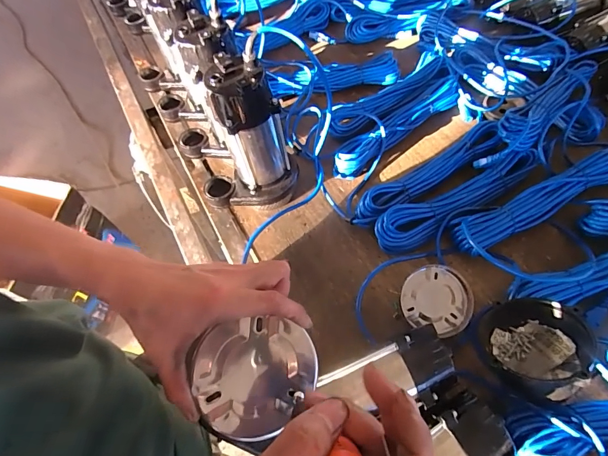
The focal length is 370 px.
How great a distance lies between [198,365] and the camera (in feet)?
1.03

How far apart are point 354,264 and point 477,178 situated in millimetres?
278

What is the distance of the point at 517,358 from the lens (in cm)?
49.9

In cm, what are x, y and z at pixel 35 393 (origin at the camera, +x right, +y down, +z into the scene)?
(-19.8, 12.4, 29.4)

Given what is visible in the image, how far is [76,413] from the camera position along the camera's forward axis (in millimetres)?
309

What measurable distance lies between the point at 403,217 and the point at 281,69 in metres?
0.53

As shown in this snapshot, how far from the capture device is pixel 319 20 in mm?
1028

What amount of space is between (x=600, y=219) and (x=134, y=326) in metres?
0.70

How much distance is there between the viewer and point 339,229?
26.88 inches

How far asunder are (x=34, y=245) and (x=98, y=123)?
219.7 centimetres

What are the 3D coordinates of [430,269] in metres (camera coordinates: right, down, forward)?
(0.203, 0.067, 0.571)

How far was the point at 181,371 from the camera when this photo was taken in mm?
303

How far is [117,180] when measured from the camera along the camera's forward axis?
6.513 feet

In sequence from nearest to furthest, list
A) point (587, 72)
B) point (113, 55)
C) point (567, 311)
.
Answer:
point (567, 311) → point (587, 72) → point (113, 55)

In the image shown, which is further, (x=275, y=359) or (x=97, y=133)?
(x=97, y=133)

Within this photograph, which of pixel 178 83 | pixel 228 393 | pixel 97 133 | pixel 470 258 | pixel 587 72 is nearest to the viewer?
pixel 228 393

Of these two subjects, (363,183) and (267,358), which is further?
(363,183)

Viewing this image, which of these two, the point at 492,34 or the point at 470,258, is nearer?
the point at 470,258

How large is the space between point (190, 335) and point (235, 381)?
5.4 cm

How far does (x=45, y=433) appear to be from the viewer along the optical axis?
281 millimetres

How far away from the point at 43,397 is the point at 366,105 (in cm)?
70.2

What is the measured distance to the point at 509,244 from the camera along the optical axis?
0.62 metres

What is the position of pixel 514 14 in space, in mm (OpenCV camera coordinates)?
(540, -546, 897)
